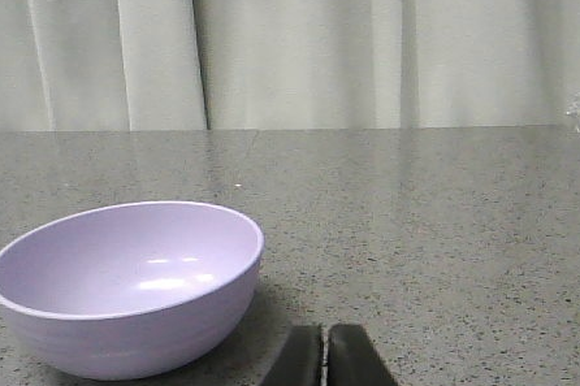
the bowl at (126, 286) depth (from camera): 14.7 inches.
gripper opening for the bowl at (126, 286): 4.4 inches.
